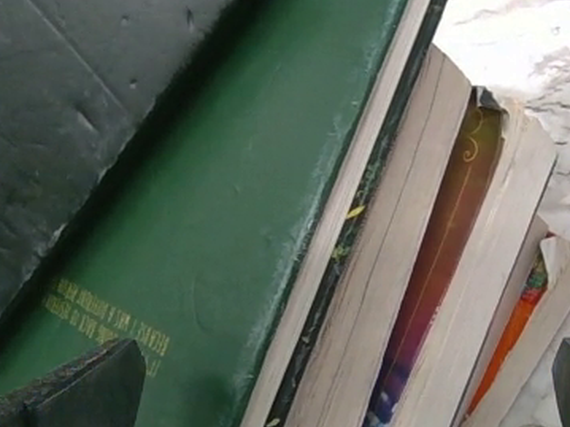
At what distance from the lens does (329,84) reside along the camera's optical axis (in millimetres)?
165

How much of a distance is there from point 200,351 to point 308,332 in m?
0.03

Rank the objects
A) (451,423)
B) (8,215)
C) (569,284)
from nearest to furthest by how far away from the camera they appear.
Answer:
(8,215) < (451,423) < (569,284)

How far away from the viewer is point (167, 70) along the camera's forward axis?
0.19 m

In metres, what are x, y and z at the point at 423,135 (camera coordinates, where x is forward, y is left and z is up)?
(0.179, -0.036, 0.020)

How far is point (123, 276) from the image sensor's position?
0.637 ft

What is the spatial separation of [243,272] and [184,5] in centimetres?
7.1

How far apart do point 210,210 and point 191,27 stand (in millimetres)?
47

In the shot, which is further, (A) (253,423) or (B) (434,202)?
(B) (434,202)

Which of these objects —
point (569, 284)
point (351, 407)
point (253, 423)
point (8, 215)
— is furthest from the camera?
point (569, 284)

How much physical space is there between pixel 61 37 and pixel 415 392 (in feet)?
0.46

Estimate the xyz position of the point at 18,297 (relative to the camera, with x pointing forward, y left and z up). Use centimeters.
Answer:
(21.0, 7.7, -2.5)

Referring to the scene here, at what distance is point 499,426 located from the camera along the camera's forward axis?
0.31 m

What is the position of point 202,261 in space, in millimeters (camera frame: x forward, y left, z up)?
(174, 20, -12)

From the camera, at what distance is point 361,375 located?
0.585ft

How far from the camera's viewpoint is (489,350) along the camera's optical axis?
0.881ft

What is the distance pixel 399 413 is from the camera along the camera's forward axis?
0.20 metres

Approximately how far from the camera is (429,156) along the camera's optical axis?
18.2 cm

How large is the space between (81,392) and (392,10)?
0.11 meters

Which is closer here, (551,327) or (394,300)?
(394,300)

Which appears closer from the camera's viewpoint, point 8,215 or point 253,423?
point 253,423

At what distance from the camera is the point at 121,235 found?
0.20 meters
